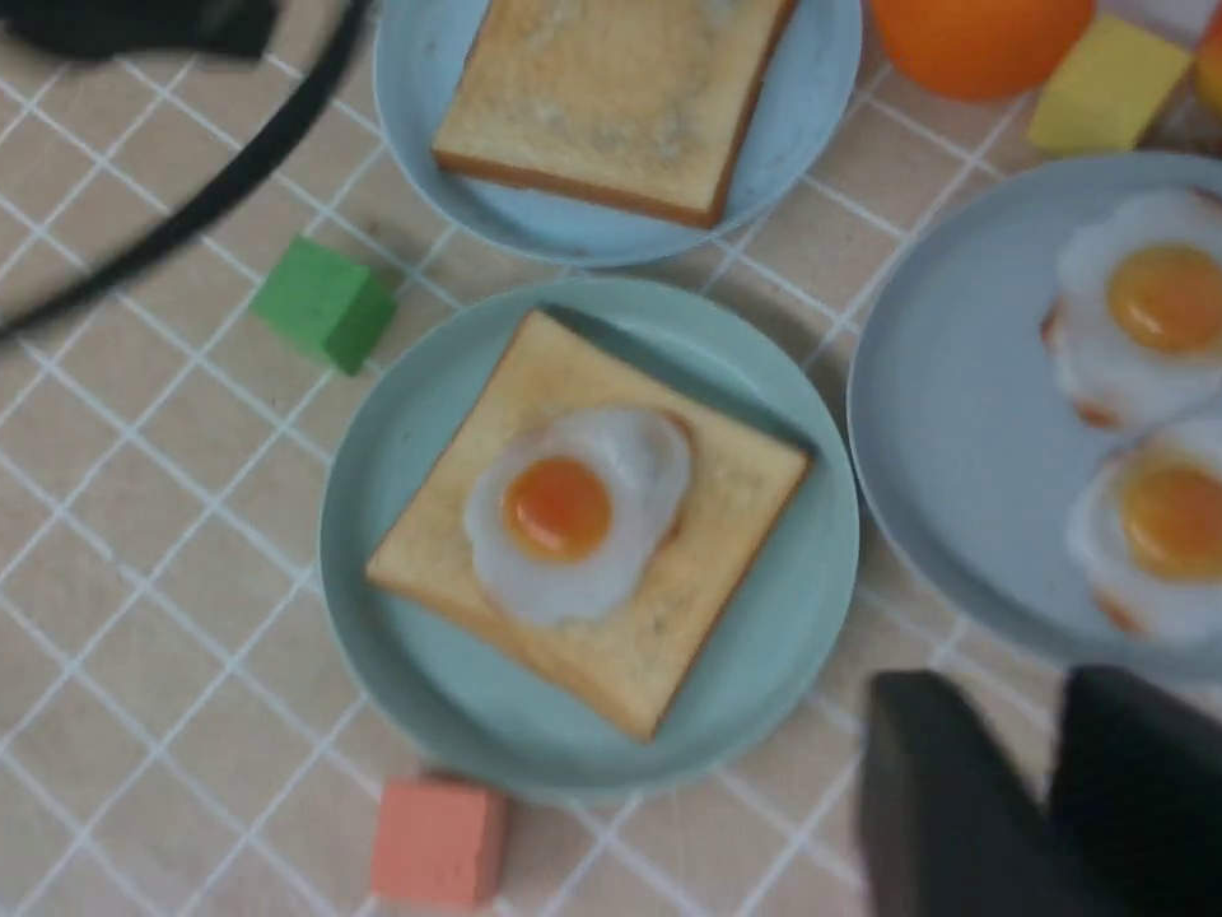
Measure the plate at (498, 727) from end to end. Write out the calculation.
Physical span ≈ 18.6 cm
Opposite edges: (324, 583), (855, 495)
Span in the image = √((855 − 324)² + (583 − 495)²) = 538 px
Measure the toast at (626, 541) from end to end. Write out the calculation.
Physical span ≈ 11.2 cm
Opposite edges: (452, 439), (728, 601)
Span in the image = √((728 − 452)² + (601 − 439)²) = 320 px
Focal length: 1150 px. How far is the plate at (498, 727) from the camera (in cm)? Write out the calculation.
Distance from the camera = focal length × physical span / span in the image = 1150 × 18.6 / 538 = 39.8 cm
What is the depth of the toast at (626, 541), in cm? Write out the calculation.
Distance from the camera = focal length × physical span / span in the image = 1150 × 11.2 / 320 = 40.2 cm
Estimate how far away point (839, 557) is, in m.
0.385
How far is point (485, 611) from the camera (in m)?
0.397
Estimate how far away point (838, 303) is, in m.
0.425
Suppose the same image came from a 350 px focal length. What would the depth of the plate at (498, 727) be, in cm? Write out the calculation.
Distance from the camera = focal length × physical span / span in the image = 350 × 18.6 / 538 = 12.1 cm
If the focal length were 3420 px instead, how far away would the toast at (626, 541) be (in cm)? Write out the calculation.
Distance from the camera = focal length × physical span / span in the image = 3420 × 11.2 / 320 = 119.7 cm
